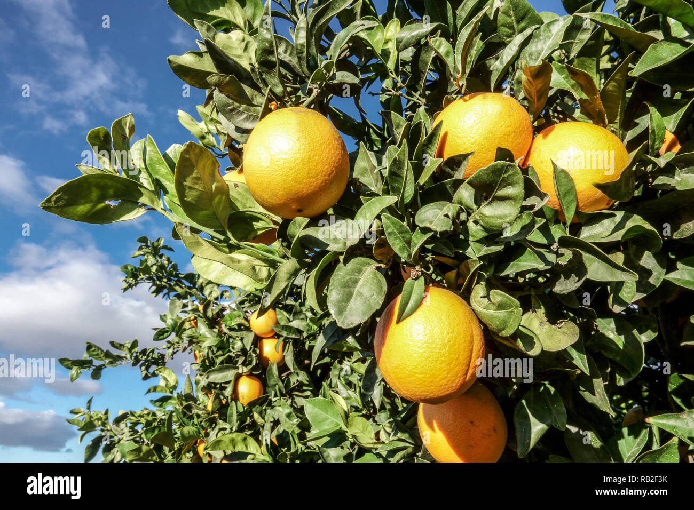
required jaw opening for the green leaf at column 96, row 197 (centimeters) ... 3.8
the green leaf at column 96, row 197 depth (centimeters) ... 41.0
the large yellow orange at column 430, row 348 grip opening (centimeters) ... 7.8
